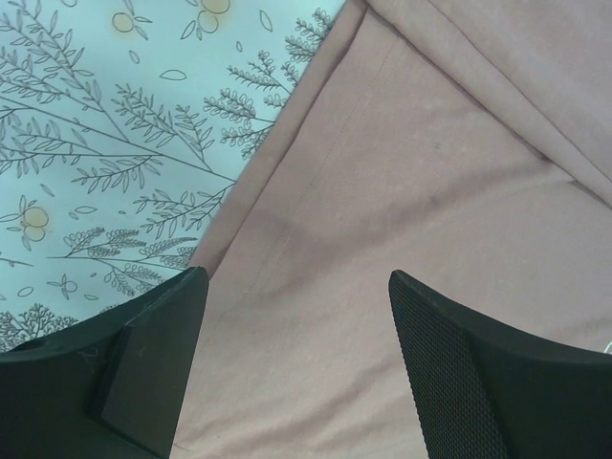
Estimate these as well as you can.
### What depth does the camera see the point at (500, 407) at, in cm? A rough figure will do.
7 cm

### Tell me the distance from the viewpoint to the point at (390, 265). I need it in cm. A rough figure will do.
22 cm

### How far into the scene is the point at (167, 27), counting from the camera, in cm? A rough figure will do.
17 cm

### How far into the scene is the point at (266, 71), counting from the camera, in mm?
182 mm

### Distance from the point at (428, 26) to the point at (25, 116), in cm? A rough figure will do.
20 cm

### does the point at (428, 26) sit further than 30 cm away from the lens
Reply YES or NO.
NO

